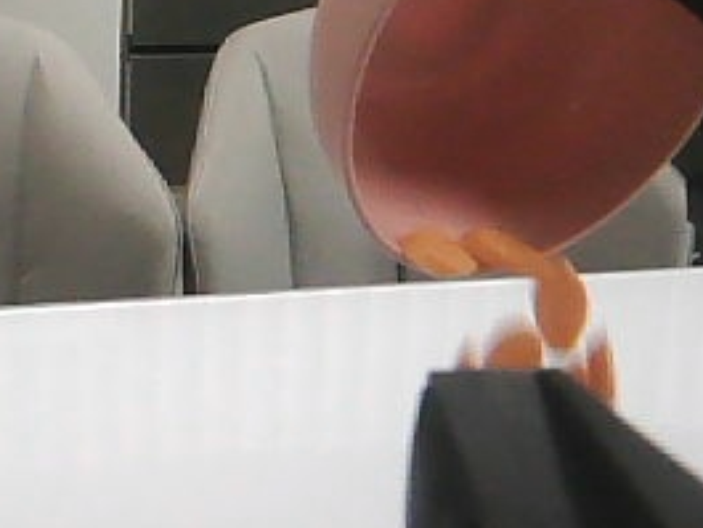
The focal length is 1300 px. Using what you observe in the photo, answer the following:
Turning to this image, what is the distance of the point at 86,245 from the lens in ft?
3.607

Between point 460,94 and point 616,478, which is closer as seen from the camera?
point 616,478

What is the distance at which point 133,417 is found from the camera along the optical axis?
0.741 metres

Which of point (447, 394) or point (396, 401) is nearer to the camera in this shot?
point (447, 394)

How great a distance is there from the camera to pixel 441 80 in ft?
1.318

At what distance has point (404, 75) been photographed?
0.392m

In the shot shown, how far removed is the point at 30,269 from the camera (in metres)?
1.120

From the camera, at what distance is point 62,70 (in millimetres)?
1136

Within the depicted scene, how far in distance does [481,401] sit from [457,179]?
29.5cm

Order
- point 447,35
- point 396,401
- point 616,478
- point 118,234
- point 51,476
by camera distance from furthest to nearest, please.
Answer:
point 118,234
point 396,401
point 51,476
point 447,35
point 616,478

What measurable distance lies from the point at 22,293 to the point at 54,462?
468mm

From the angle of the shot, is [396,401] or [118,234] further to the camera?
[118,234]

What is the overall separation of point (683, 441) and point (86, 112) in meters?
0.584

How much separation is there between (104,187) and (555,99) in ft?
2.413

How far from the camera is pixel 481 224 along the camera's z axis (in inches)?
15.60

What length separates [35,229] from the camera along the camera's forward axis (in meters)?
1.112

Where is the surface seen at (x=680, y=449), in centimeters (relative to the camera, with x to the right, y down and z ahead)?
(17.7, 10.0, 76.4)

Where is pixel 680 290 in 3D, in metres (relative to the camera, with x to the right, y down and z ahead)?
(0.240, 0.017, 1.019)

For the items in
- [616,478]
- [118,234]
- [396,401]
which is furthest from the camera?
[118,234]

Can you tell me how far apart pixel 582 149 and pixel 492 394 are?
308mm

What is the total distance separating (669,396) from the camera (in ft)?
2.734

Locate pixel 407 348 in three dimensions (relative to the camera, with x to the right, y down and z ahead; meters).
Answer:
(0.035, 0.054, 0.869)

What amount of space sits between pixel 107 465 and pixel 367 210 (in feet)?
1.240
